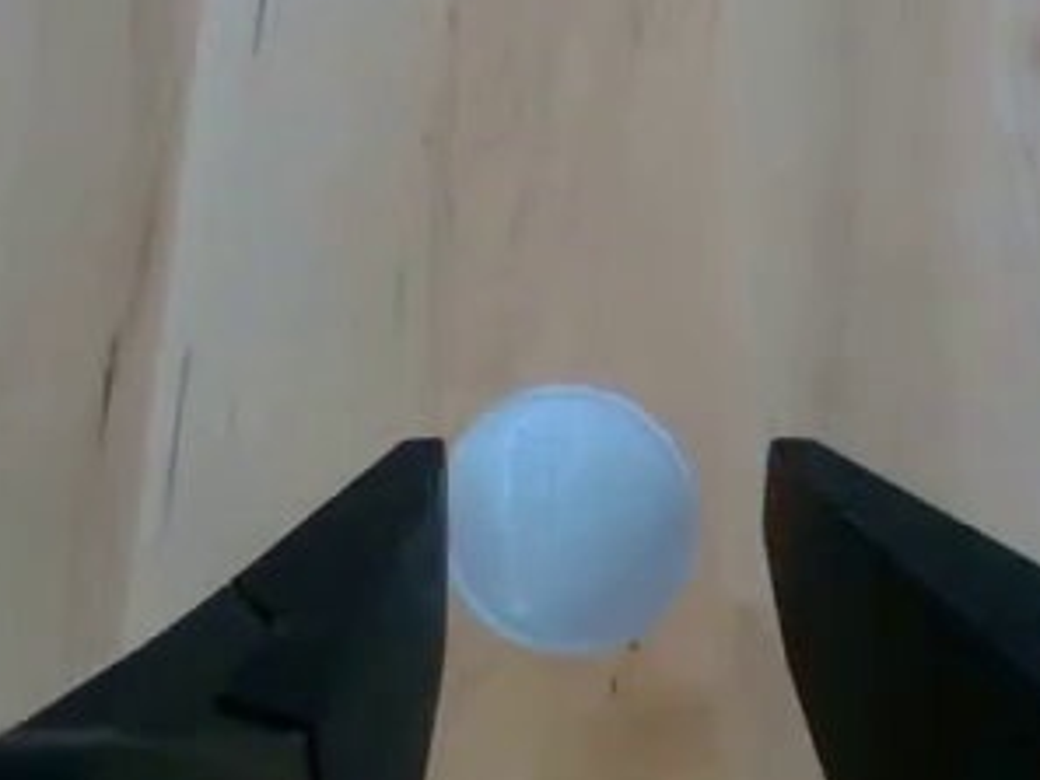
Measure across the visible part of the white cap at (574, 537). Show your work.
Real size ≈ 2.7 cm
Edge pixels: (574, 386), (574, 655)
Size in pixels = 655 - 386 = 269 px
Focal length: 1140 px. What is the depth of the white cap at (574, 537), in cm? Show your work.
Distance = focal length · real size / size in pixels = 1140 · 2.7 / 269 = 11.4 cm
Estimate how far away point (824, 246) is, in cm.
17.7
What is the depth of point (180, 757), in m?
0.041
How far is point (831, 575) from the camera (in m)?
0.094
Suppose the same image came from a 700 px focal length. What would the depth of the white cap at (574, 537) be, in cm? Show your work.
Distance = focal length · real size / size in pixels = 700 · 2.7 / 269 = 7.0 cm
